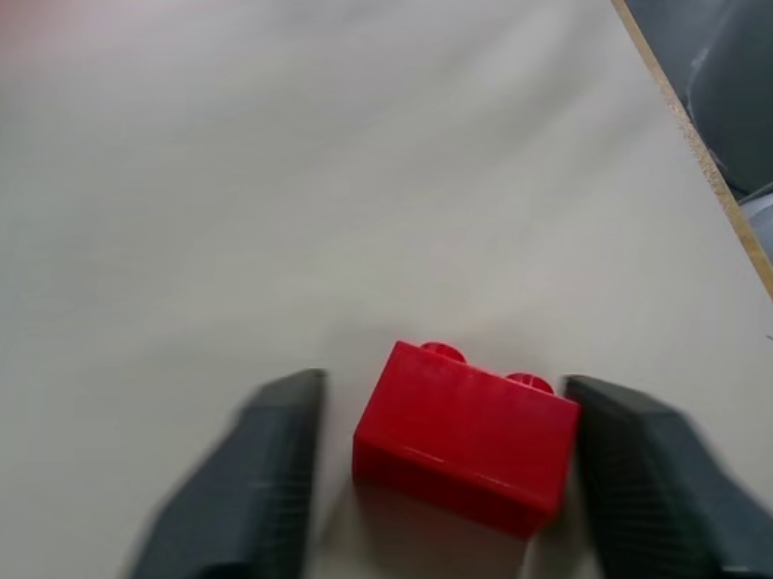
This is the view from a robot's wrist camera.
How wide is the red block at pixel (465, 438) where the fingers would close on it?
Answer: Approximately 0.031 m
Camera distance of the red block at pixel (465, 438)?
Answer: Approximately 0.088 m
